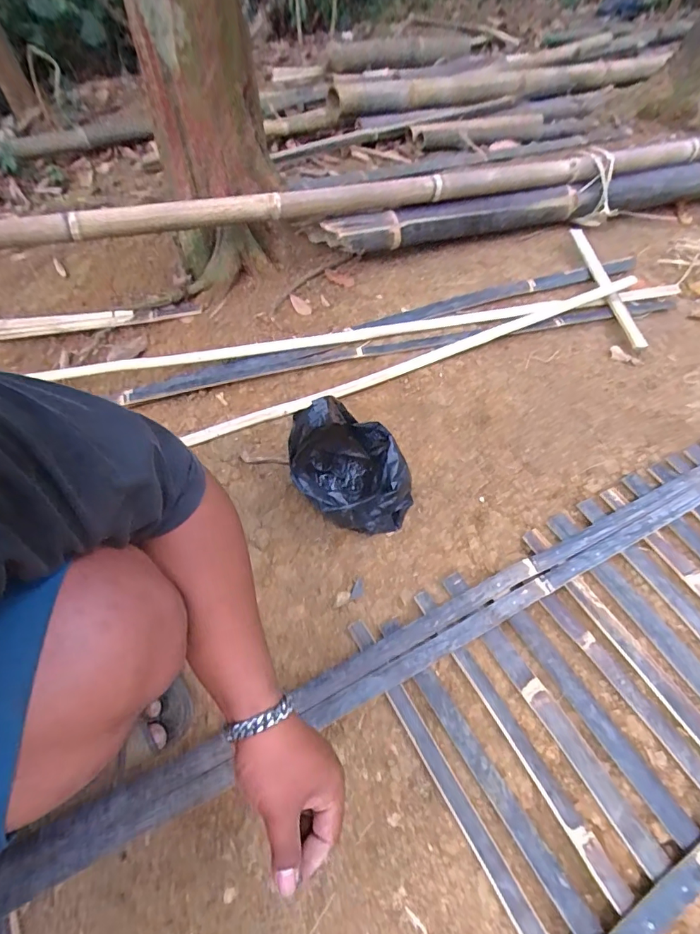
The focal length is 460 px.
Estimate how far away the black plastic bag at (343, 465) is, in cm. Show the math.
Opposite edges: (341, 402), (341, 527)
Actual span ≈ 17.8 cm
Apparent span = 527 - 402 = 125 px
Depth = focal length * actual span / apparent span = 460 * 17.8 / 125 = 65.5 cm
